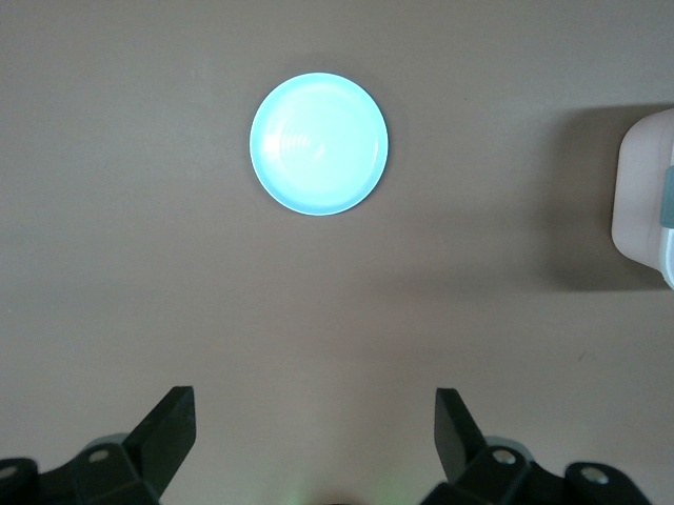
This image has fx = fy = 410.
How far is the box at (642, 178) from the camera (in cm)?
51.7
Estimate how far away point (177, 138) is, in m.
0.569
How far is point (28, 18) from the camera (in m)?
0.544
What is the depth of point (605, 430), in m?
0.639
